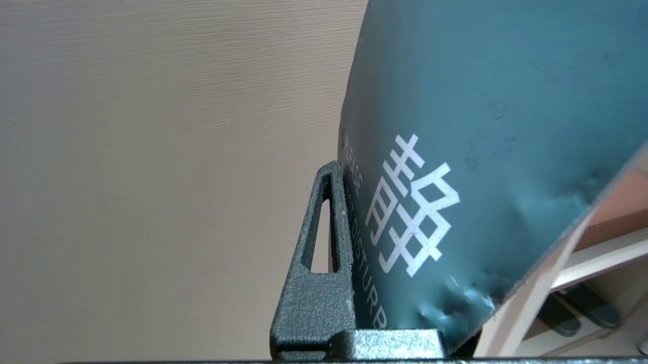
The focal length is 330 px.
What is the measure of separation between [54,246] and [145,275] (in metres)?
0.048

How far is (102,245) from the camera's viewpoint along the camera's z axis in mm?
175

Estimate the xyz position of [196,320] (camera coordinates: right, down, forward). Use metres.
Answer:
(-0.089, 0.093, 0.229)

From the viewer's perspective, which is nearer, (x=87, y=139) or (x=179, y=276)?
(x=87, y=139)

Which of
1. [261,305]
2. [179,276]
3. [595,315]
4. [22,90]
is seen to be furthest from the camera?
[595,315]

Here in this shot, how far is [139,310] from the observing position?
0.678ft

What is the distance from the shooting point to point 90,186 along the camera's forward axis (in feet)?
0.543

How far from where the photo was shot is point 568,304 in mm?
1025

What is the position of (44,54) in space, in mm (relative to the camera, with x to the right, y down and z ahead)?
(-134, -65, 157)

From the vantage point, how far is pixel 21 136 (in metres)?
0.160

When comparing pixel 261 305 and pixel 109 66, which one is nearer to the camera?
pixel 109 66

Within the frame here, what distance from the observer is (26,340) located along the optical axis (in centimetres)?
18.6

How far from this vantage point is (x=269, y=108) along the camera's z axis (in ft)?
0.565

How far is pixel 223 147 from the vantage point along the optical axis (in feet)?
0.568

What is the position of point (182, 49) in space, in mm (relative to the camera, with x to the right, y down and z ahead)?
(-73, -72, 169)

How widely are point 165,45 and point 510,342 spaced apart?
1.948 feet

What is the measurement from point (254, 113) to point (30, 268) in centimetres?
13.8

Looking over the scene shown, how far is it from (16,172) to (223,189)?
3.76 inches

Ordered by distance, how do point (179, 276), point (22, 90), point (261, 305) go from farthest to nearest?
point (261, 305)
point (179, 276)
point (22, 90)

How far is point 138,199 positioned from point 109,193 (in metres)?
0.014

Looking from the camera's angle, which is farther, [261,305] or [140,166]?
[261,305]

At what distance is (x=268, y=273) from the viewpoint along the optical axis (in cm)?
23.4

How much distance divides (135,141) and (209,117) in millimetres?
44
